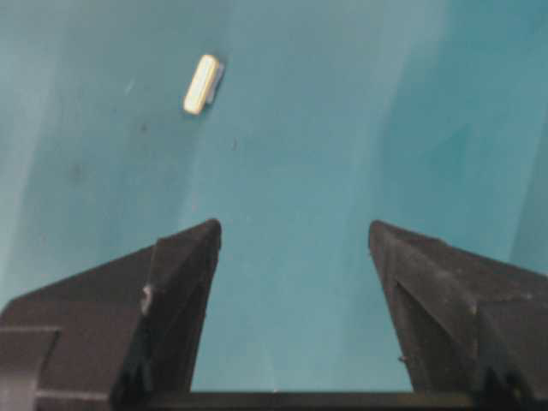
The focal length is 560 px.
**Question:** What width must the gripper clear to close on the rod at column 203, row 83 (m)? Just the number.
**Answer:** 0.012

